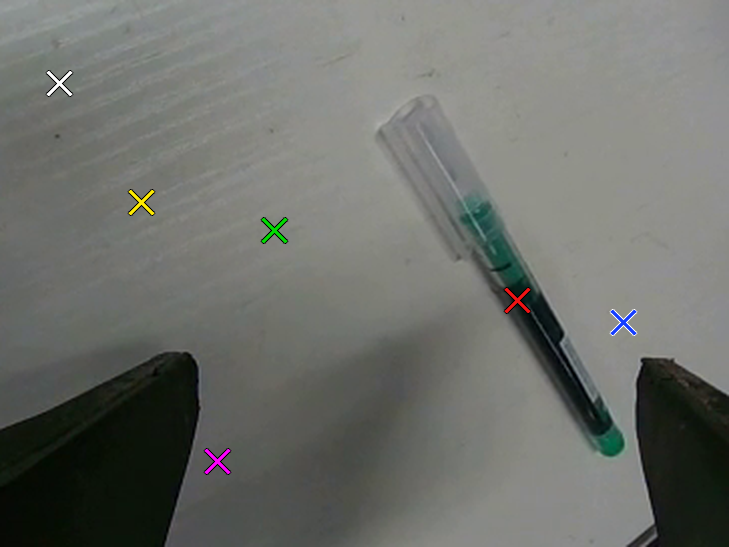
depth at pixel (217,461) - 0.191 m
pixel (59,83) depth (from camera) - 0.151 m
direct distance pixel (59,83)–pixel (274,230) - 0.053 m
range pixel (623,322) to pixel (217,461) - 0.134 m
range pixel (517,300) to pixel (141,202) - 0.102 m
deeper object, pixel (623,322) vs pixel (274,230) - pixel (623,322)
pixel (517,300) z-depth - 0.214 m
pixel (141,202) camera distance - 0.165 m
